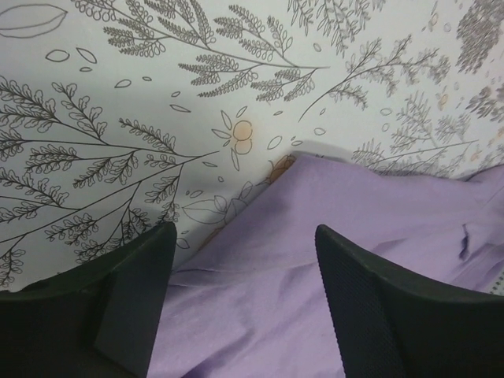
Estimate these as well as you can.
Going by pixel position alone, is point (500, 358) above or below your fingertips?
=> Below
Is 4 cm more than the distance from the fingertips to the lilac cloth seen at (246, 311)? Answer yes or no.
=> No
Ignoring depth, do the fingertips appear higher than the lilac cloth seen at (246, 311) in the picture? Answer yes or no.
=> Yes
